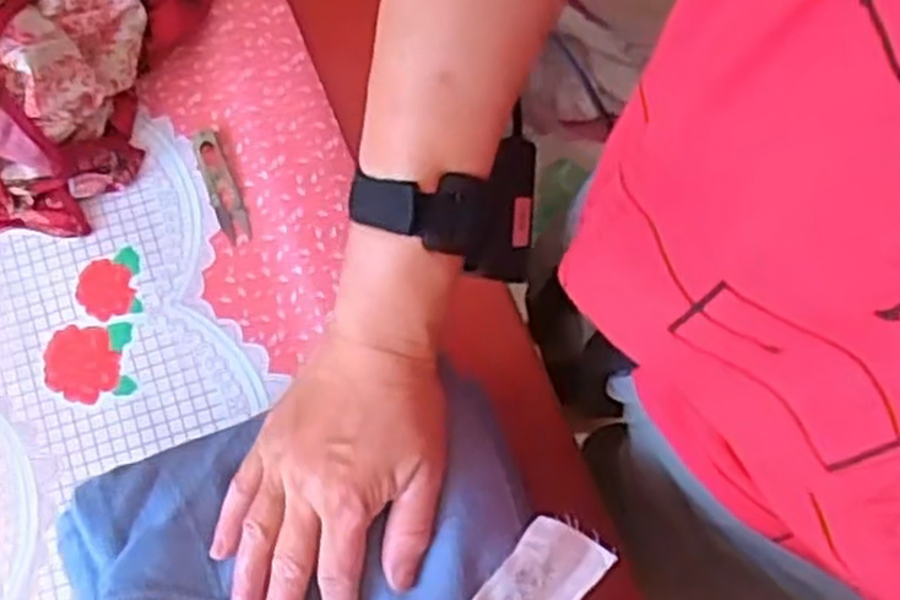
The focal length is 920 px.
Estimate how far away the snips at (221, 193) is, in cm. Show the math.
Edge pixels: (202, 129), (242, 243)
Actual size ≈ 8.9 cm
Apparent size = √((242 - 202)² + (243 - 129)²) = 121 px
Depth = focal length × actual size / apparent size = 920 × 8.9 / 121 = 67.7 cm
